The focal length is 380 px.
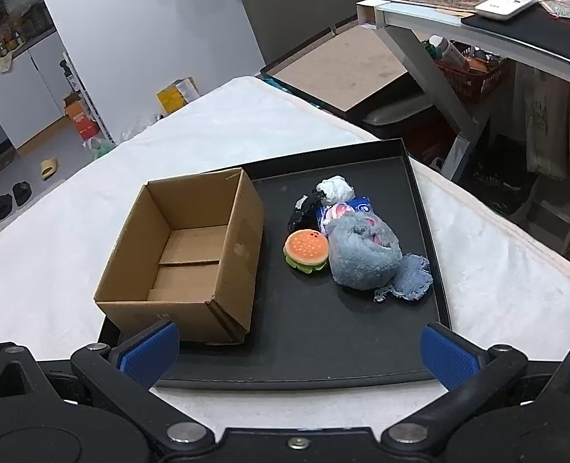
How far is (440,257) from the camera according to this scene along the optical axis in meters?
0.400

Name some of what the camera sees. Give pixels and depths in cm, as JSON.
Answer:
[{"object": "small orange-and-green burger-shaped plush", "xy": [306, 249], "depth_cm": 42.6}, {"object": "black-and-white bundled cloth", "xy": [301, 213], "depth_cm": 47.0}]

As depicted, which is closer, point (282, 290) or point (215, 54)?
point (282, 290)

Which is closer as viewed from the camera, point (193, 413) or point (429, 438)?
point (429, 438)

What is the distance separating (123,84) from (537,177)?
1627 mm

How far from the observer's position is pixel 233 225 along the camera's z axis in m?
0.394

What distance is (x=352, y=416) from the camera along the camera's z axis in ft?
1.041

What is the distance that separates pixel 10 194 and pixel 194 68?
145.9 cm

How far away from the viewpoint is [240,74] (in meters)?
1.762

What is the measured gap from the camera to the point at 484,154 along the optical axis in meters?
0.744

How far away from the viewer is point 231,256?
0.374 meters

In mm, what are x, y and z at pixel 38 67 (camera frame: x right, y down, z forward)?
(-1757, -1165, 2076)

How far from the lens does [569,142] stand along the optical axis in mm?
542

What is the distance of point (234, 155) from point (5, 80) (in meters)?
2.511

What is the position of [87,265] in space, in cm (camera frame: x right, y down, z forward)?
(-32.7, 5.6, 56.1)

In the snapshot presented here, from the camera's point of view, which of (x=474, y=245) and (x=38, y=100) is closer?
(x=474, y=245)

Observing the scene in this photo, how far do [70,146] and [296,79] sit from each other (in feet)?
6.194

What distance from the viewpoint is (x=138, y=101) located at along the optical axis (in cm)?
158.9
